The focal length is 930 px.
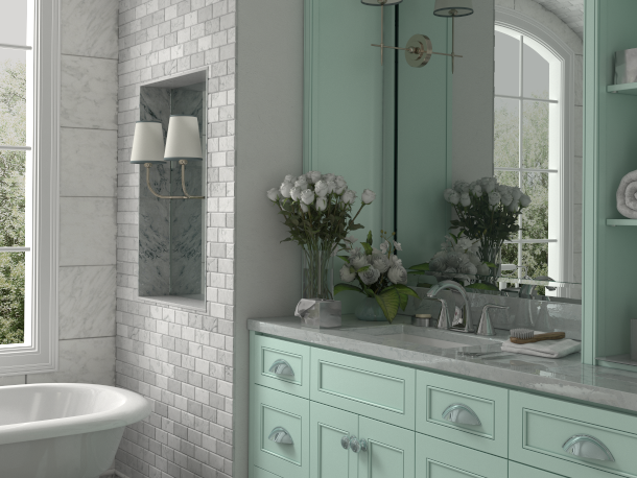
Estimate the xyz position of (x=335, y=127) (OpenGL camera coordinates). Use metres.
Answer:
(0.08, 0.51, -4.21)

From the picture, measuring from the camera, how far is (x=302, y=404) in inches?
146

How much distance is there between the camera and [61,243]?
4751mm

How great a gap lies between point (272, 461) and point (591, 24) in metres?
2.13

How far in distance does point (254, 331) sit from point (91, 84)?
175 centimetres

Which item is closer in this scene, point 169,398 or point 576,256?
point 576,256

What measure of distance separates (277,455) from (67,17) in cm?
251

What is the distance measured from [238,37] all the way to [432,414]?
71.6 inches

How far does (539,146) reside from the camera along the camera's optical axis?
3.67 meters

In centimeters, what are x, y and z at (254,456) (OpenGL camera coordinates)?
(-28, -93, -400)

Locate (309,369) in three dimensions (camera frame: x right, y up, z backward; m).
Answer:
(-0.04, -0.51, -3.67)

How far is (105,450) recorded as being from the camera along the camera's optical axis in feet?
12.8

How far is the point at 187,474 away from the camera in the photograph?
4321 millimetres

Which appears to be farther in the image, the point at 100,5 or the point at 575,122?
the point at 100,5

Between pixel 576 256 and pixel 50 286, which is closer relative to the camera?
pixel 576 256

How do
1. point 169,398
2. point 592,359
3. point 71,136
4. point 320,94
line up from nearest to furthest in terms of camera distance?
1. point 592,359
2. point 320,94
3. point 169,398
4. point 71,136

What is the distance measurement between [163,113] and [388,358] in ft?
6.95

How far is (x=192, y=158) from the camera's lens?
4.19m

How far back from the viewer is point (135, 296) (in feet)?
15.6

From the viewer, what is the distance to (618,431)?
101 inches

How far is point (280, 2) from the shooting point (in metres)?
4.08

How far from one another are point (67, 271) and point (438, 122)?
207 cm

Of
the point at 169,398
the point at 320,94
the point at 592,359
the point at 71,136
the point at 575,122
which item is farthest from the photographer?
the point at 71,136
